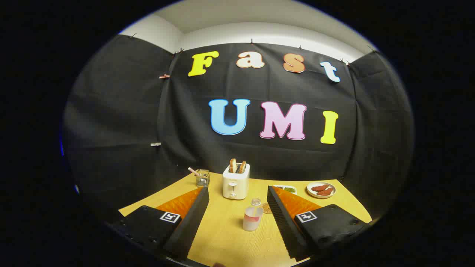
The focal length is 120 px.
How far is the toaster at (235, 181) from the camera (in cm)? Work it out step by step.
Actual size ≈ 12.2 cm
Edges: (222, 181), (249, 181)
Size in pixels = 249 - 222 = 27 px
Distance = focal length * actual size / size in pixels = 120 * 12.2 / 27 = 54.2 cm
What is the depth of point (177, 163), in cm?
94.1
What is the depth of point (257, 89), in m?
0.853
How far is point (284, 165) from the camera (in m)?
0.866
